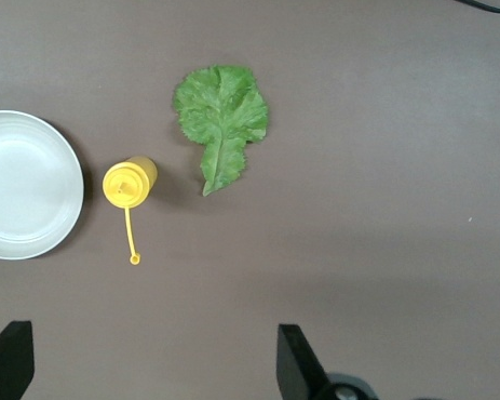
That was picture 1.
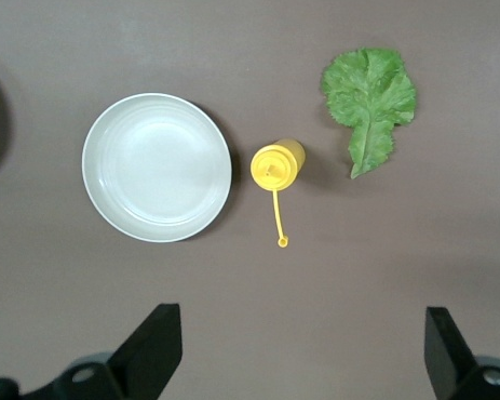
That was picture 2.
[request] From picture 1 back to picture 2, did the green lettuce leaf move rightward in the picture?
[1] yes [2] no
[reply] [1] yes
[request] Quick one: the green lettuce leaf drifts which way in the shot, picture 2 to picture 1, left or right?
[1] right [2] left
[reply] [2] left
